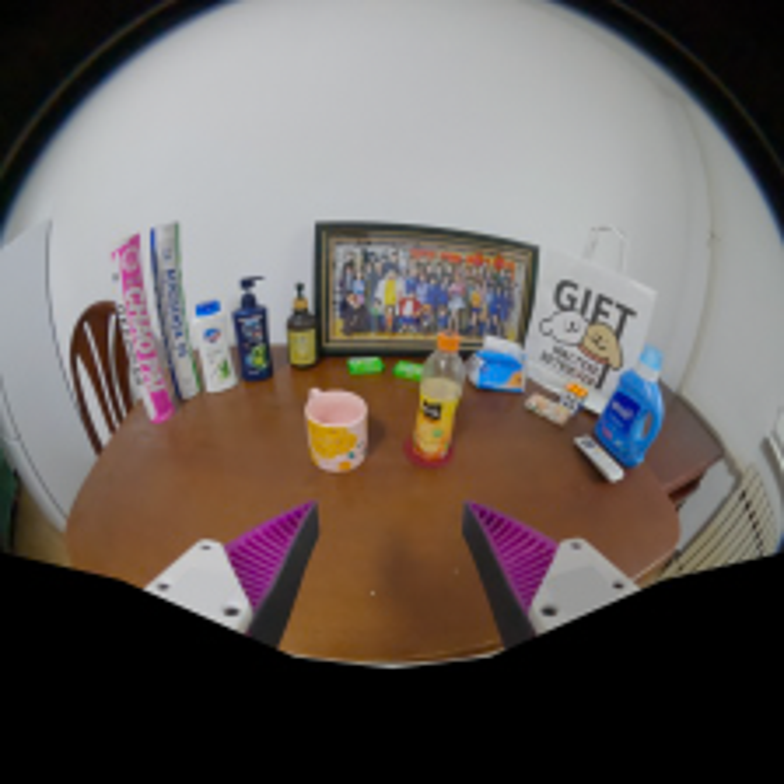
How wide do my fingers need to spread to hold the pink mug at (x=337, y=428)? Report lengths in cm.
8.8 cm
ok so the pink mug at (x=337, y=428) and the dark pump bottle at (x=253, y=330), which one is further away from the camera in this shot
The dark pump bottle
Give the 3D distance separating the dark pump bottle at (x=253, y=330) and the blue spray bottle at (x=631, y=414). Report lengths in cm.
82.2 cm
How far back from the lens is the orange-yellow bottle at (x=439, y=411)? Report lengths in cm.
44.4 cm
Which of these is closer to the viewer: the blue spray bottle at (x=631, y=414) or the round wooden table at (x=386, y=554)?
The round wooden table
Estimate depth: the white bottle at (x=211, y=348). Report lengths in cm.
57.2 cm
